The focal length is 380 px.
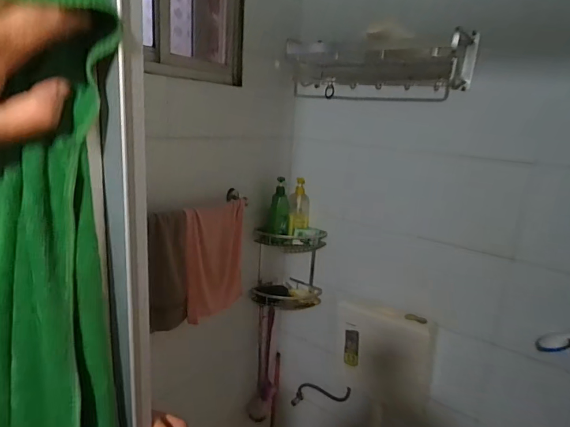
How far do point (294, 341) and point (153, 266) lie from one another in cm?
78.6

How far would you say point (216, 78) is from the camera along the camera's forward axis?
135.4cm

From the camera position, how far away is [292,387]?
169.1 centimetres

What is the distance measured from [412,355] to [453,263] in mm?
370

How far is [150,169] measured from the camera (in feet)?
3.724

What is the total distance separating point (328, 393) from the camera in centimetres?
154.4

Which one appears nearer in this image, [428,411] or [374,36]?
[374,36]

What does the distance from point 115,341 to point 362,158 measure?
135.1cm

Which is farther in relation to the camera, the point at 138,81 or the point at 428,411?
the point at 428,411

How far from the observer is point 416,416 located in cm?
125.8

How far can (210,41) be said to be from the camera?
1.338 m

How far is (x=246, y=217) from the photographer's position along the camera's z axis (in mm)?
1546

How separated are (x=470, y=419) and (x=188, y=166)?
3.753 ft

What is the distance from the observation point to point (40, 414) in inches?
11.65

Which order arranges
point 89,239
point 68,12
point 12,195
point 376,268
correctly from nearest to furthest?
point 68,12 < point 12,195 < point 89,239 < point 376,268

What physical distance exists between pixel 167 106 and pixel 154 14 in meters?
0.255

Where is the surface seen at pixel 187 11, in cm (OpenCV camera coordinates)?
(-30.8, -63.7, 120.6)

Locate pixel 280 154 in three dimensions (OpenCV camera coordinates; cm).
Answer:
(-1.7, -23.6, 154.4)

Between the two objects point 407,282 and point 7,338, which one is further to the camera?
point 407,282

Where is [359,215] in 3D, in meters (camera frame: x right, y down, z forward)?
(0.290, 0.008, 1.497)

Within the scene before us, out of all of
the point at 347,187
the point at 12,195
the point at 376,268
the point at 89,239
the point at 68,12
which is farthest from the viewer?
the point at 347,187

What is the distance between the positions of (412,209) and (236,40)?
0.822 metres

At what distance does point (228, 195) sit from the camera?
1352mm
